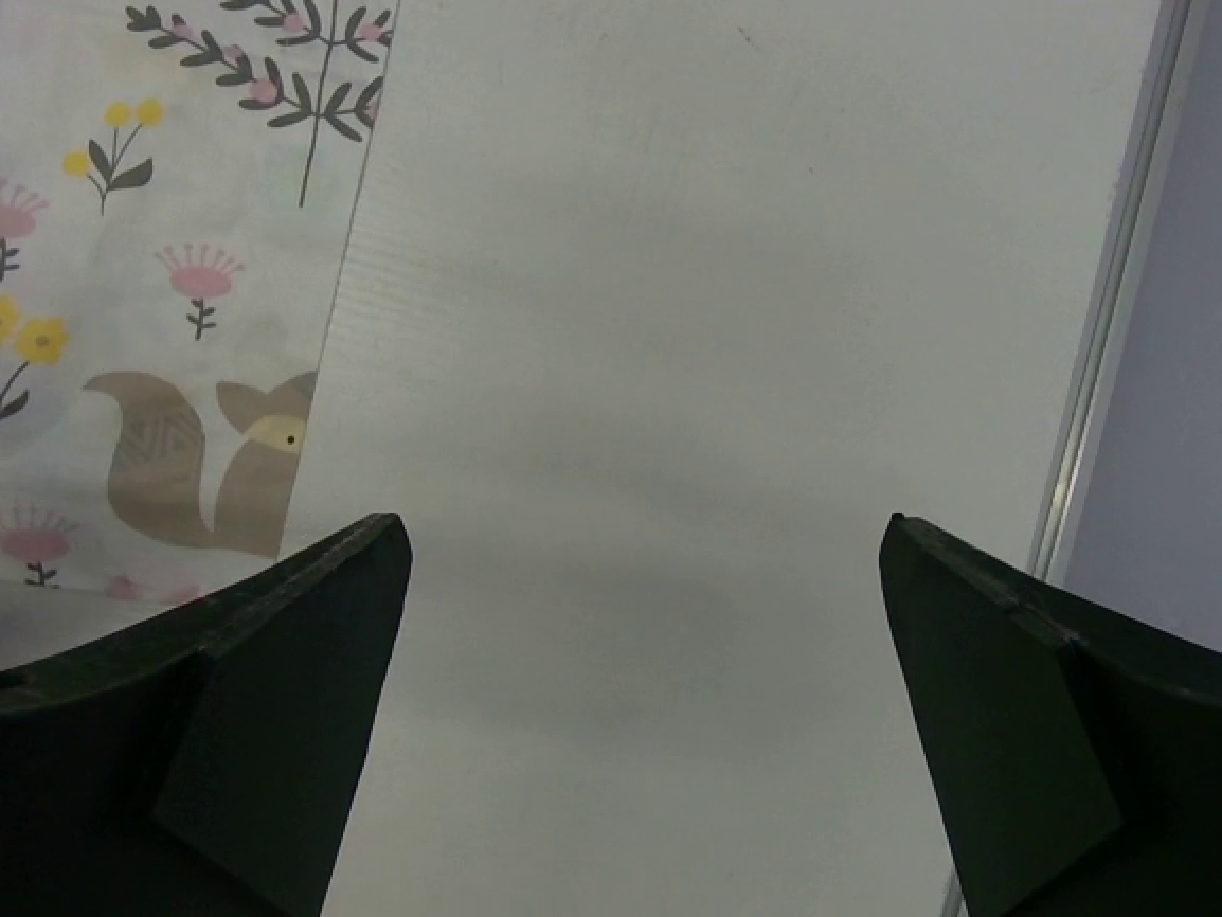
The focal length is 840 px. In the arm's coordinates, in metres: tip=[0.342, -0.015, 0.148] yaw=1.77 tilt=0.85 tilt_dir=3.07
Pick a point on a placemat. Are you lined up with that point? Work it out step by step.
Placemat: pixel (159, 227)
Spot straight below the gripper: (522, 455)
Error right in the image ≈ -0.111 m
Error up in the image ≈ 0.075 m
Image right, in the arm's axes = (cos(yaw), sin(yaw)) = (cos(1.77), sin(1.77)) = (-0.198, 0.980)
Image up, in the arm's axes = (-sin(yaw), cos(yaw)) = (-0.980, -0.198)
Move = error right * image right + error up * image up = -0.111 * (-0.198, 0.980) + 0.075 * (-0.980, -0.198) = (-0.052, -0.124) m
Goal = tip + move = (0.342, -0.015) + (-0.052, -0.124) = (0.290, -0.139) m
Distance to move = sqrt((-0.052)^2 + (-0.124)^2) = 0.134 m
Lined up (within 0.02 m)? 0.134 >= 0.02, so no
